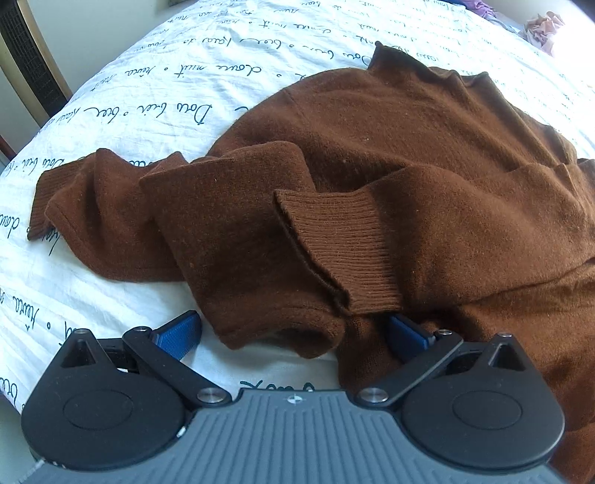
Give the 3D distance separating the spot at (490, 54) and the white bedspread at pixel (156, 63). 54.0 cm
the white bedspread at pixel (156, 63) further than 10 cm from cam yep
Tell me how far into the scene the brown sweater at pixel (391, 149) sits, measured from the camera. 17.4 cm
